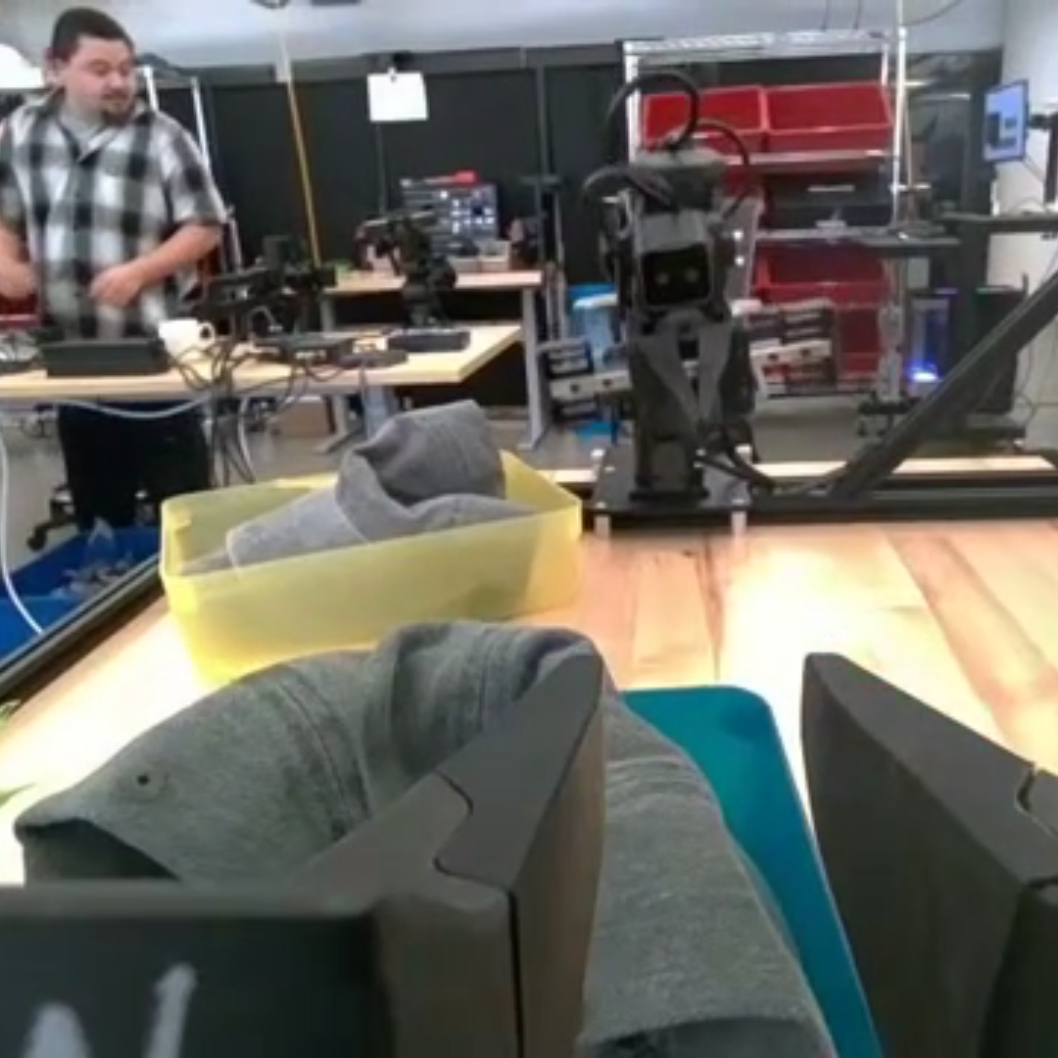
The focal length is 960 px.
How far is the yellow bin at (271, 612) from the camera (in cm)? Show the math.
Physical size: about 25.8 cm
Edge pixels: (166, 596), (581, 513)
Size in pixels = sqrt((581 - 166)^2 + (596 - 513)^2) = 423 px
Depth = focal length * physical size / size in pixels = 960 * 25.8 / 423 = 58.6 cm
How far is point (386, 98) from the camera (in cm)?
499.4
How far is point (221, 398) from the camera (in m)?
2.301
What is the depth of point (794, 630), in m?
0.617
